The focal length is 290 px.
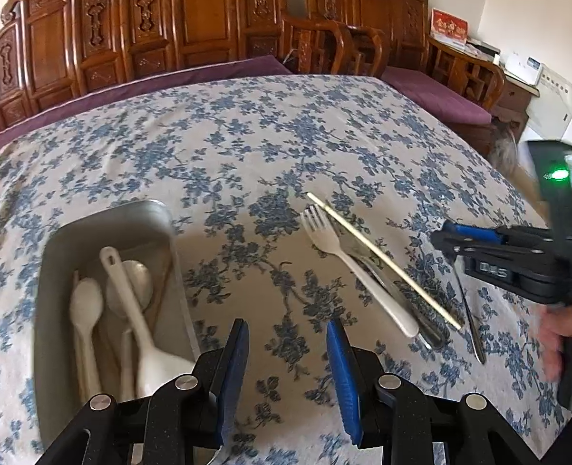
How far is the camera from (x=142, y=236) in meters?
0.247

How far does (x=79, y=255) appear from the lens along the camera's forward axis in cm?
22.6

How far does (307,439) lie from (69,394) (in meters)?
0.179

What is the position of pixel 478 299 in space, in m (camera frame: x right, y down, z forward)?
(0.193, 0.064, 0.242)

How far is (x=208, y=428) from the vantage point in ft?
0.202

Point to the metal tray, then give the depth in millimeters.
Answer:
[51, 273], 186 millimeters

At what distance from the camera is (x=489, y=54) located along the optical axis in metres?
1.205

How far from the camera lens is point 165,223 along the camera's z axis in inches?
9.24

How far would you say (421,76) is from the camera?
3.824 feet

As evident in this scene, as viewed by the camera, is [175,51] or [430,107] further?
[175,51]

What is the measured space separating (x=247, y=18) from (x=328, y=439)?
1361mm

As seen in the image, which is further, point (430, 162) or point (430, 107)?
point (430, 107)

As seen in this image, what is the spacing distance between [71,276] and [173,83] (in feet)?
3.001

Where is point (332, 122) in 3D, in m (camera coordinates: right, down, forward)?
(0.076, -0.184, 0.460)

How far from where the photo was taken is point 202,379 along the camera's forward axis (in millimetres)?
79

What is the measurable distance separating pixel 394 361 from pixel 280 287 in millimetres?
113

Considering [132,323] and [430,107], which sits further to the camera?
[430,107]

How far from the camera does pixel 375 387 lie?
73 millimetres
